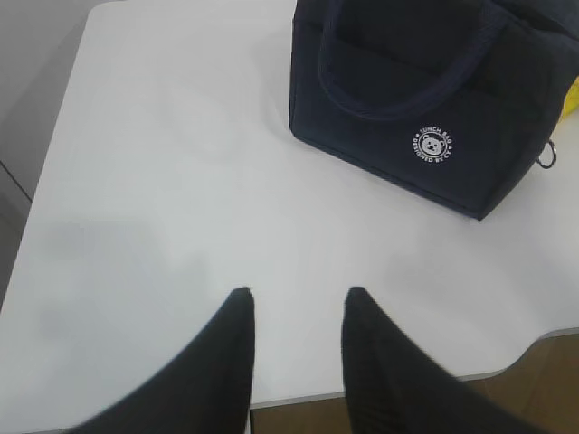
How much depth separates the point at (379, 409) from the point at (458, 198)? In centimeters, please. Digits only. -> 33.7
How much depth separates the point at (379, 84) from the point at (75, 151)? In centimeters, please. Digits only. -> 8.6
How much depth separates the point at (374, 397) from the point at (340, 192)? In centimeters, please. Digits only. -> 35.9
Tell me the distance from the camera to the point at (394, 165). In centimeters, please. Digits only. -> 43.3
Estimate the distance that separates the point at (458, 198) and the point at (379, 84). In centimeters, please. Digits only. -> 12.9
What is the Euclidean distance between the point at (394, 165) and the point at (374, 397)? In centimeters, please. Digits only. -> 37.0
